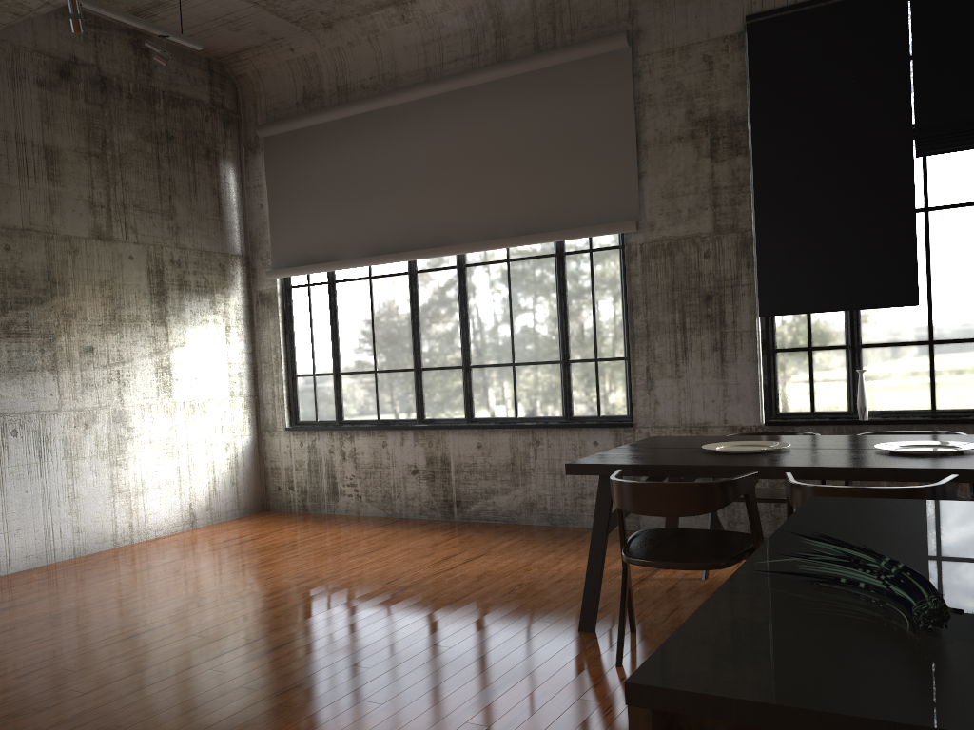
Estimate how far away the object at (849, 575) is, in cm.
119.3
